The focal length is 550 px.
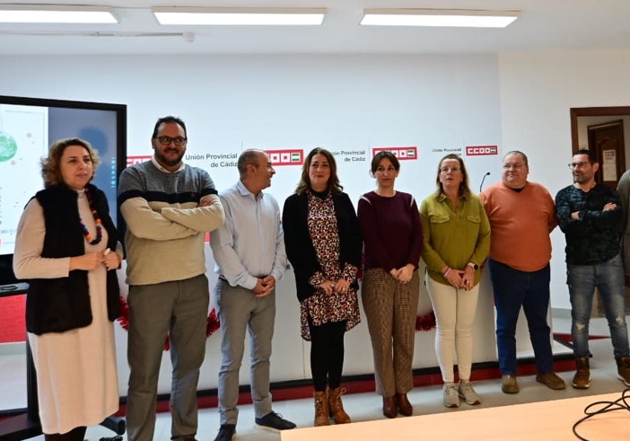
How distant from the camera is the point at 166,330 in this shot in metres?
2.86

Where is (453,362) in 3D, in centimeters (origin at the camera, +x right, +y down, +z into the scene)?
(88, 88, 353)

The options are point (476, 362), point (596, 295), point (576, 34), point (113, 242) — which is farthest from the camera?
point (596, 295)

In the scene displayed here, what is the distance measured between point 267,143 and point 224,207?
228 centimetres

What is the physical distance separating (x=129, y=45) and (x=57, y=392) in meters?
3.22

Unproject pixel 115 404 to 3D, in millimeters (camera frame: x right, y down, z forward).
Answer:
(-904, 826, 2693)

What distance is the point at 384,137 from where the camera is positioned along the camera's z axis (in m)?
5.39

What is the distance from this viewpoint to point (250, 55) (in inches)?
206

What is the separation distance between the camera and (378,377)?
3.46 metres

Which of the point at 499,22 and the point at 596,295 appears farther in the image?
the point at 596,295

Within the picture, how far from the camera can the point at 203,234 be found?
9.55 ft

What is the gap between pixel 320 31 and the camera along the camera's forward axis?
447 cm

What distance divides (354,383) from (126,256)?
5.81ft

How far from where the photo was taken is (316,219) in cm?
311

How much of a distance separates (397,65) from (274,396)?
3.29m

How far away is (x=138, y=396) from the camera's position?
283 cm

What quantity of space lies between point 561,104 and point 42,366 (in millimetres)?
5023

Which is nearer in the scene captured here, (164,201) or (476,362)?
(164,201)

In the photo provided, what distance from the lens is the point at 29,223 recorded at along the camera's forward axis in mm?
2486

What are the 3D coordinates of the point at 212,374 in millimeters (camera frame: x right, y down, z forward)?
(-641, 962, 3678)

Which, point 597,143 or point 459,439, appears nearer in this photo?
point 459,439

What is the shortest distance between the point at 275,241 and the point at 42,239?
1.19 meters

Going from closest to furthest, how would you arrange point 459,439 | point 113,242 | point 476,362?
point 459,439 → point 113,242 → point 476,362
